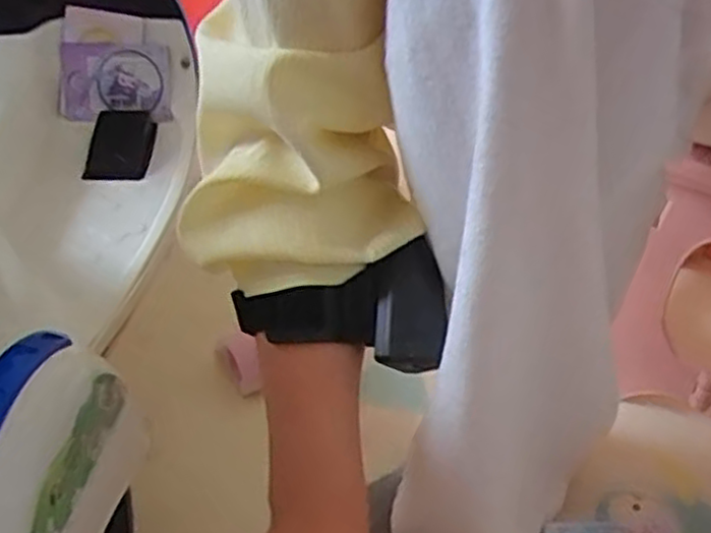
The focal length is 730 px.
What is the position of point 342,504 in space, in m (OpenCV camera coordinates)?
(-0.006, 0.111, 0.333)

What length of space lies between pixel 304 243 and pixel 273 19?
0.096 m

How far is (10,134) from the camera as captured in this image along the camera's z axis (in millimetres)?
580

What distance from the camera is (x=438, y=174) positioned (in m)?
0.295

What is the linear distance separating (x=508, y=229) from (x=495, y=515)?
0.570 feet

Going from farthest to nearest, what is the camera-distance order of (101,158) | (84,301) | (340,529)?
(101,158)
(84,301)
(340,529)

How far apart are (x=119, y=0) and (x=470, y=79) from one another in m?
0.471

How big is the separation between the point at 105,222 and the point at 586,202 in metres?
0.383

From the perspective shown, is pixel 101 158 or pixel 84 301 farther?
pixel 101 158

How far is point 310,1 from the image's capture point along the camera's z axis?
0.933 feet

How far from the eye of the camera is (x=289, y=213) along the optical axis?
1.115ft

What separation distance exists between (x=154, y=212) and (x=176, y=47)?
0.552ft

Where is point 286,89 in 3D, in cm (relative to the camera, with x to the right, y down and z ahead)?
(-2.8, -7.2, 30.6)

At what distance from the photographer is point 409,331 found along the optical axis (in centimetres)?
34.7

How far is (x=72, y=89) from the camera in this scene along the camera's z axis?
63.1 cm

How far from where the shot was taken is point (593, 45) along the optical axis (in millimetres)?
222

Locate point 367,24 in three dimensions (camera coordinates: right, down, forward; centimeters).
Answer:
(0.5, -9.5, 29.9)

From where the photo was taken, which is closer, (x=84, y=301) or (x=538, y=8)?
(x=538, y=8)

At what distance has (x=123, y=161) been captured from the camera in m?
0.600

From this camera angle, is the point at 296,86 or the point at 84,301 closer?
the point at 296,86

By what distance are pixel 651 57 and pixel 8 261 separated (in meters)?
0.342

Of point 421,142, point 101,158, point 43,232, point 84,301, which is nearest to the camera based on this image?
point 421,142

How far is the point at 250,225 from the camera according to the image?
13.70 inches
